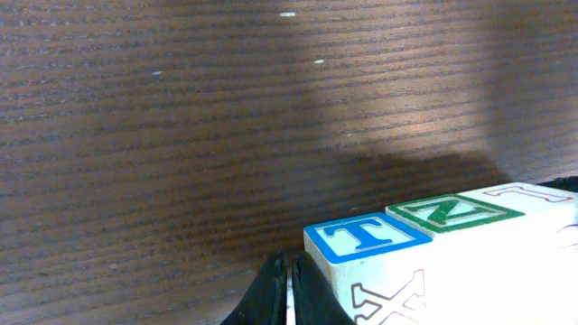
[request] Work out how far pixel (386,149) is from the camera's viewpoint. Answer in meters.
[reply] Pixel (386,149) sits about 0.106 m away.
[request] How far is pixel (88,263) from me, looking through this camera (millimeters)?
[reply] That's 85 mm.
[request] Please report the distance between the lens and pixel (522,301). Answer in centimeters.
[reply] I'd estimate 8.6 cm.
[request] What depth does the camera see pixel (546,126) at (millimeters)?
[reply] Estimated at 124 mm.
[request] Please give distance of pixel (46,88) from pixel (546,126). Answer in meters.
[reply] Estimated: 0.182 m.
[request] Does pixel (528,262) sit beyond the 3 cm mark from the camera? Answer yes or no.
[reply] Yes.
